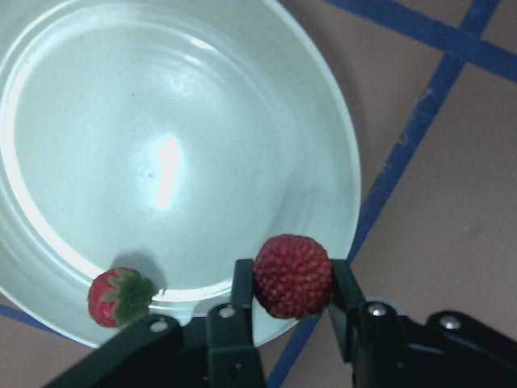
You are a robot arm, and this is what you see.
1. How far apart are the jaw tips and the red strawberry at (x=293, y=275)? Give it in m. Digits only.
0.034
